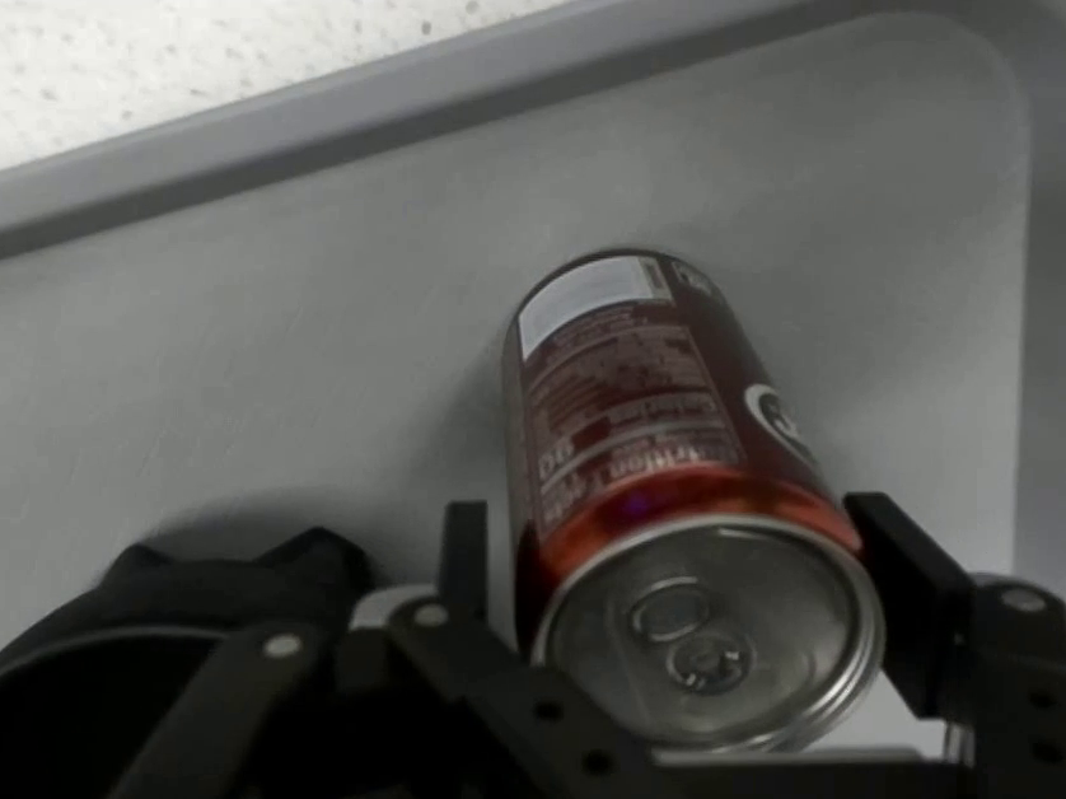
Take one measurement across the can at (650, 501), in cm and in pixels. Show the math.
Real size ≈ 5.2 cm
Edge pixels: (511, 509), (831, 492)
Size in pixels = √((831 - 511)² + (509 - 492)²) = 320 px
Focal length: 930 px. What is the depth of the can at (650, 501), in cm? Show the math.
Depth = focal length · real size / size in pixels = 930 · 5.2 / 320 = 15.1 cm
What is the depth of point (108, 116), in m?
0.199
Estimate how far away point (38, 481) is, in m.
0.245
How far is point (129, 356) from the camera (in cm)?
22.7
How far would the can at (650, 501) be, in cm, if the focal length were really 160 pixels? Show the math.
Depth = focal length · real size / size in pixels = 160 · 5.2 / 320 = 2.6 cm
